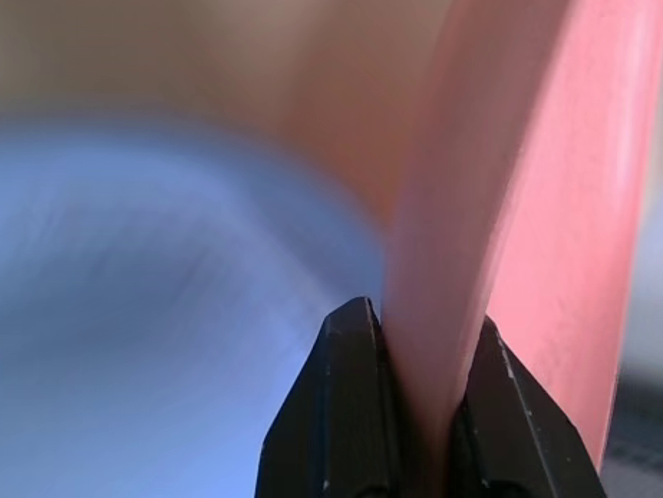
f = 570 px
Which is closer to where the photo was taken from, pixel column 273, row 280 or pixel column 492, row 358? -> pixel column 492, row 358
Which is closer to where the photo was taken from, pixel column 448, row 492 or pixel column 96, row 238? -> pixel column 448, row 492
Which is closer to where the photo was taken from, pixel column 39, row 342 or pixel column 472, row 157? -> pixel column 472, row 157
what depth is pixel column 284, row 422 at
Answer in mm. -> 63
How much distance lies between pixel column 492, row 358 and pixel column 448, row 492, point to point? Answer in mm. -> 17
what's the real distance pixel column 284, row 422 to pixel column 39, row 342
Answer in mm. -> 74
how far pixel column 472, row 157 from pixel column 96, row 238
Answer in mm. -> 87
